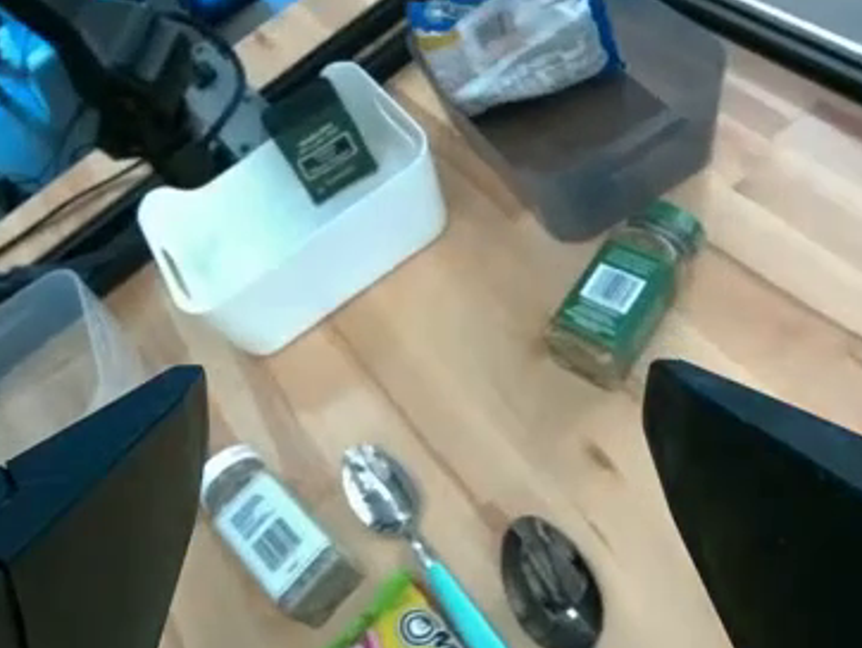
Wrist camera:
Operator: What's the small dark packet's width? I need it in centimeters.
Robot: 5.2 cm
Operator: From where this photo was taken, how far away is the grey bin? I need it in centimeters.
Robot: 45.6 cm
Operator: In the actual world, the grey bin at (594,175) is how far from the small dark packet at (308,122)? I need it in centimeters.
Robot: 20.9 cm
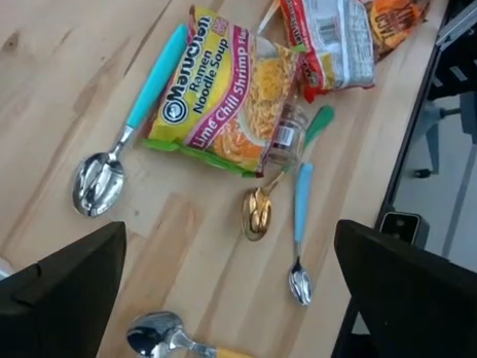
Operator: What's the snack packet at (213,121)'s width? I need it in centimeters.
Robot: 10.2 cm
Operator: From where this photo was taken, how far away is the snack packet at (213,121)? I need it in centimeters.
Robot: 28.4 cm
